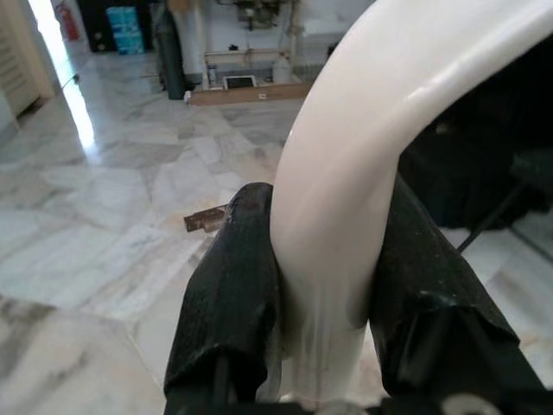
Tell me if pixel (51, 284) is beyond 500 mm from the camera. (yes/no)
yes

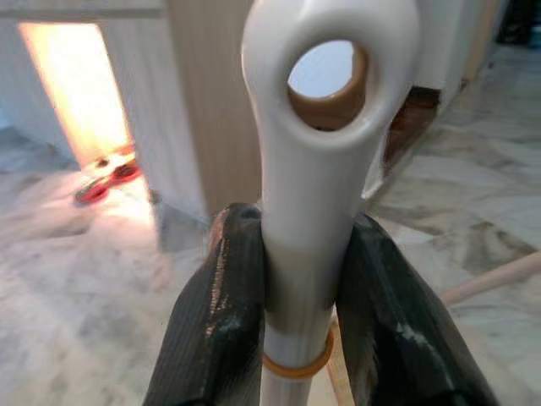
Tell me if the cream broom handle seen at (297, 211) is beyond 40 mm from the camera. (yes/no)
yes

